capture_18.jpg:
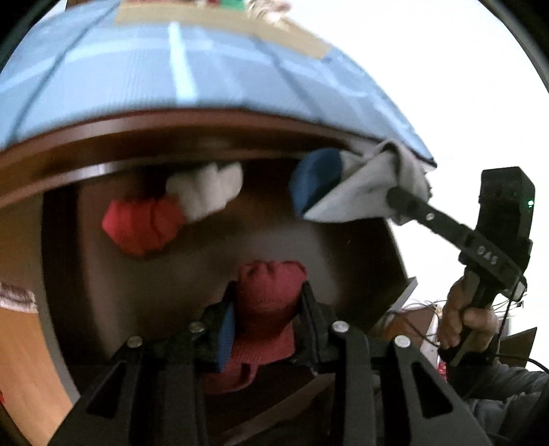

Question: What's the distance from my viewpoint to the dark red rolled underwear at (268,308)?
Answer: ~9.9 centimetres.

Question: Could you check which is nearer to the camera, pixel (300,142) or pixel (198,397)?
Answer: Pixel (198,397).

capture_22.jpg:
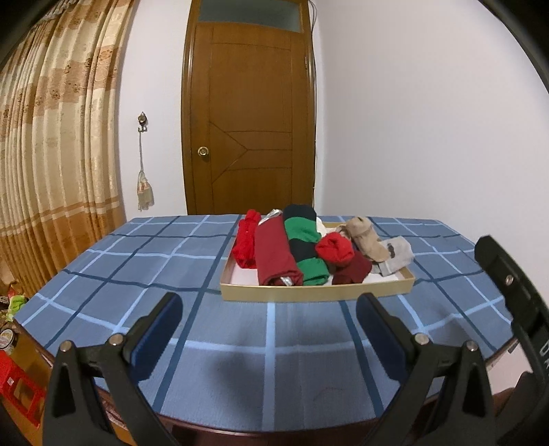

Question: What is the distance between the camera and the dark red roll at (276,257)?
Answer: ~29.5 centimetres.

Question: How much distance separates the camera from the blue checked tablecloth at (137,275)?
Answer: ~33.5 centimetres.

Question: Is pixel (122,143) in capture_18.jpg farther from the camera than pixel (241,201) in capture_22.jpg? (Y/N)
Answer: N.

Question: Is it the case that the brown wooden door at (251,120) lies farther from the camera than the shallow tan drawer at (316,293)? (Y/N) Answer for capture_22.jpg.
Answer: Y.

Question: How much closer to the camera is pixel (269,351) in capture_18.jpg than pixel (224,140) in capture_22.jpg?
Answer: 109.1 centimetres.

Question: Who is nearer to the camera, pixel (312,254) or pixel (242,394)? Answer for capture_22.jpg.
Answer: Pixel (242,394).

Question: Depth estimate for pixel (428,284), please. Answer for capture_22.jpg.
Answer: ~29.4 centimetres.

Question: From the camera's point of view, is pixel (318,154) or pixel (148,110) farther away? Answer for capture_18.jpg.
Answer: Pixel (318,154).

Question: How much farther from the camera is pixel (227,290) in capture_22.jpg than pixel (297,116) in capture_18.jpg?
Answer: 14.6 centimetres.

